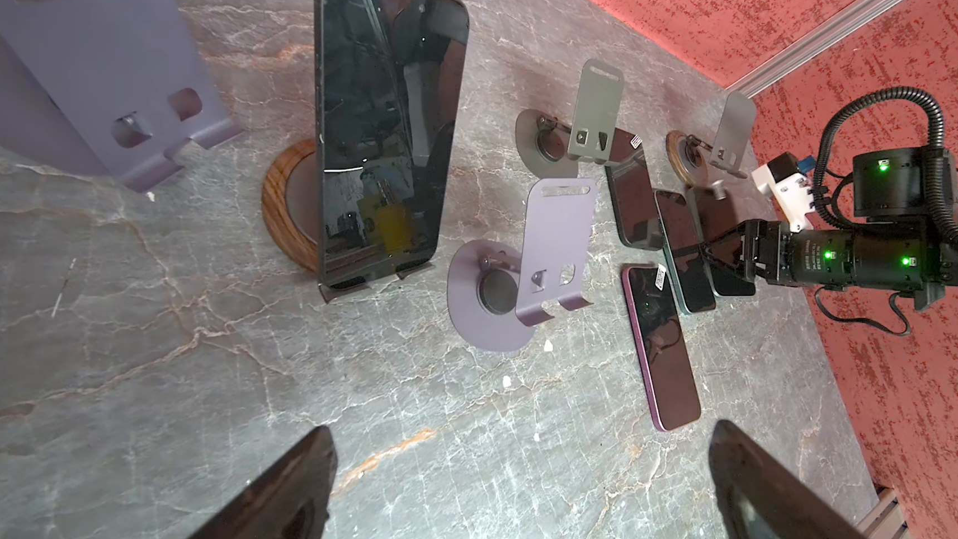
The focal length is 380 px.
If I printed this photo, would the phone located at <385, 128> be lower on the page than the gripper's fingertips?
no
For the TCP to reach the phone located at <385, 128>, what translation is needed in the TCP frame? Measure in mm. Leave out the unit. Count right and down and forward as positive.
[-65, -46, 125]
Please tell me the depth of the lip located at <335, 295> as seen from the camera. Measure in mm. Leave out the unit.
207
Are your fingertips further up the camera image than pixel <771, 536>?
yes
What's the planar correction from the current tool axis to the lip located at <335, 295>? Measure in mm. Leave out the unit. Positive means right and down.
[-100, 35]
